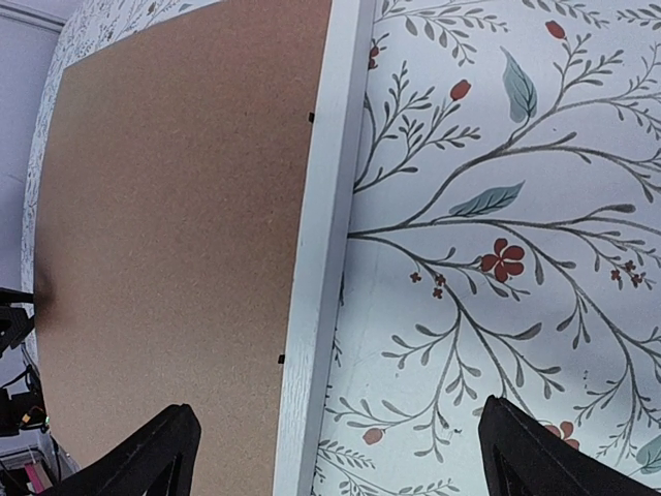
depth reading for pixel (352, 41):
13.6 cm
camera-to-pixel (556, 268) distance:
10.7 cm
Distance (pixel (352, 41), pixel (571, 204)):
11.1 cm
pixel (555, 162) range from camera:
10.7 cm
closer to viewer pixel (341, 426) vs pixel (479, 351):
pixel (479, 351)
